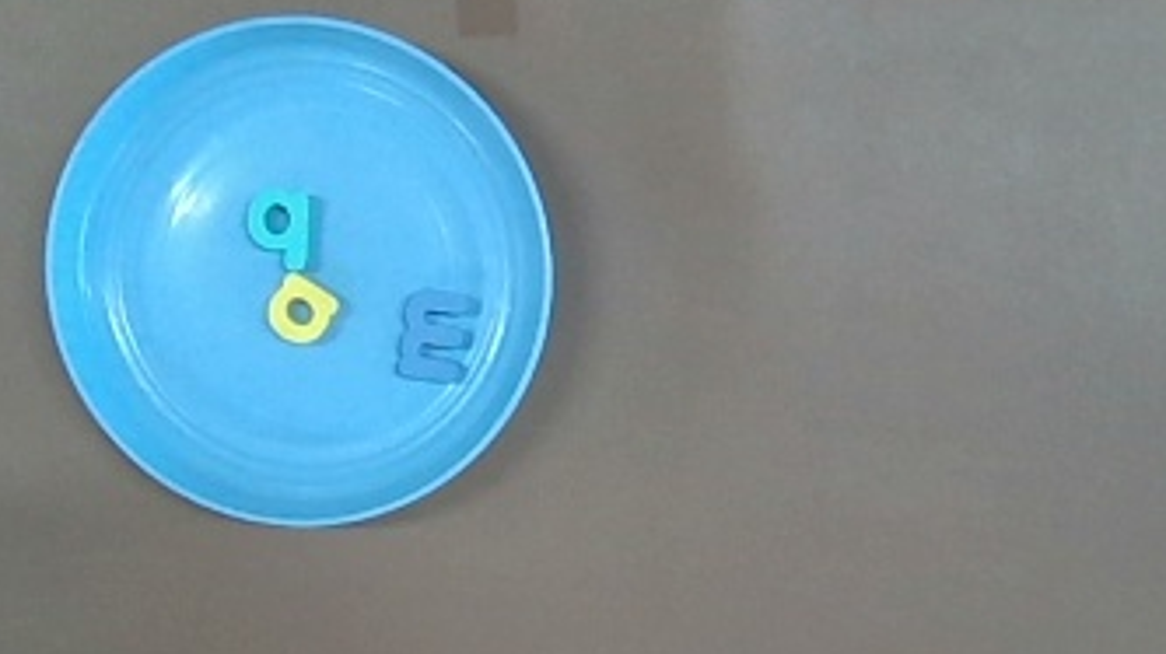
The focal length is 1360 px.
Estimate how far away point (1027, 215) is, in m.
0.552
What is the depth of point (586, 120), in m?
0.546
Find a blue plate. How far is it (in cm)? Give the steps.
Location: (169, 382)
Opposite edges: (43, 272), (554, 272)
Size in the image = 554 - 43 = 511 px
Real size ~ 20.1 cm
Distance = focal length * real size / size in the image = 1360 * 20.1 / 511 = 53.5 cm
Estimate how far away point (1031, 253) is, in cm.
55.4
